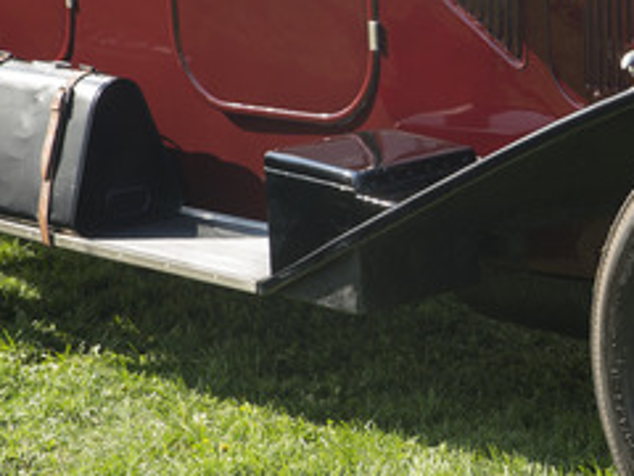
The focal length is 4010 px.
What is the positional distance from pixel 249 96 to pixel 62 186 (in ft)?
1.51

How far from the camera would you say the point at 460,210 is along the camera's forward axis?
7.85 meters

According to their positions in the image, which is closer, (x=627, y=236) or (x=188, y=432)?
(x=627, y=236)

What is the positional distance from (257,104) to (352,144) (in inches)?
29.6

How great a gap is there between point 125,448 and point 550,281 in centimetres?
97

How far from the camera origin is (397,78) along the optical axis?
27.8ft

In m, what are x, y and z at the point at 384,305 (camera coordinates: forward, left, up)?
(7.94, -0.13, -0.13)

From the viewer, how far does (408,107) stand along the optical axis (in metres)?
8.46

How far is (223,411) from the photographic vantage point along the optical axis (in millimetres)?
8754

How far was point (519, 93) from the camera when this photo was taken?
8.17 metres

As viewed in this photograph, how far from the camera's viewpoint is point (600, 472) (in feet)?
25.8

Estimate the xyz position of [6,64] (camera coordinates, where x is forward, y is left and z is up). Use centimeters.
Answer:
(937, 72, 40)

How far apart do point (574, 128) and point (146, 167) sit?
7.49ft

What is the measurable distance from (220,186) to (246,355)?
0.43 meters

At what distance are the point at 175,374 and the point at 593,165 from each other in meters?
1.83

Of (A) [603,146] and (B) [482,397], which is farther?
(B) [482,397]

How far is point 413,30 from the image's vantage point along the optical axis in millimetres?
8373

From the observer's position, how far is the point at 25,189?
910 cm

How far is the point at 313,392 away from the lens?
897 cm

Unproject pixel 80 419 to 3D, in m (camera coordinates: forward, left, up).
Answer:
(8.74, 0.51, -0.39)
